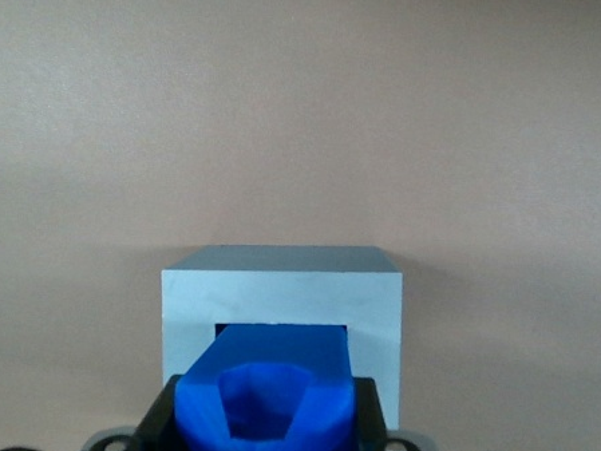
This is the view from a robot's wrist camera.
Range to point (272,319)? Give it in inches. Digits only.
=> 8
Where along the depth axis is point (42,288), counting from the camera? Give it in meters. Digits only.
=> 0.28
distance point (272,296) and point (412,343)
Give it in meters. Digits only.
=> 0.11
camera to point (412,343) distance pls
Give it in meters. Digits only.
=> 0.27
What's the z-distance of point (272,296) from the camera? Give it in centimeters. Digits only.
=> 20
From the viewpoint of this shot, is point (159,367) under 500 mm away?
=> Yes
